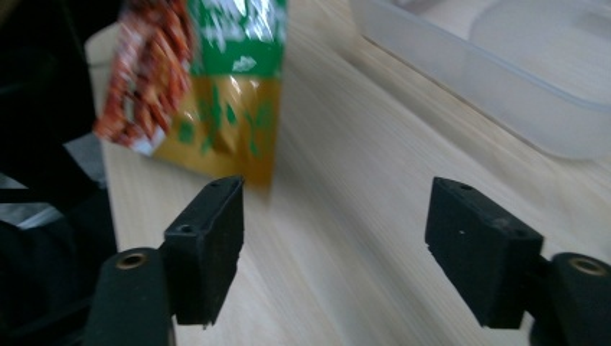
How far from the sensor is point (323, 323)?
16.2cm

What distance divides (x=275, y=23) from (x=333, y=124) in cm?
9.5

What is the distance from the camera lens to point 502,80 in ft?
0.54

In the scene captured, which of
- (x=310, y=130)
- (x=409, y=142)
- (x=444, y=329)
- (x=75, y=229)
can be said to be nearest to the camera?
(x=444, y=329)

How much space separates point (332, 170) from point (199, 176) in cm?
10.4

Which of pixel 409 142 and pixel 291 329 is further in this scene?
pixel 409 142

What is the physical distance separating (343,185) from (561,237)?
11.7cm

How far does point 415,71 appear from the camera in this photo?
243mm

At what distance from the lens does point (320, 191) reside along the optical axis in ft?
0.68

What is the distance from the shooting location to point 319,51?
0.29 meters

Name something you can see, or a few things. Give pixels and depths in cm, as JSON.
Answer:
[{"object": "bag", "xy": [216, 80], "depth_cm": 17.1}]

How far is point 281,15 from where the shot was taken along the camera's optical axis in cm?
15.6

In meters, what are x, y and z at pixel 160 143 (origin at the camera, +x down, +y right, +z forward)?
(-0.021, -0.102, 0.221)

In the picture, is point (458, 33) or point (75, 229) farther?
point (75, 229)

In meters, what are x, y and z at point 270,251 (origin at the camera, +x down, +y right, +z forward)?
(0.048, -0.021, 0.192)

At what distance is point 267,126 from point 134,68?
0.14m

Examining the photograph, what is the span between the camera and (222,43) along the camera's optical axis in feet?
0.54

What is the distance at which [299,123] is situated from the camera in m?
0.25
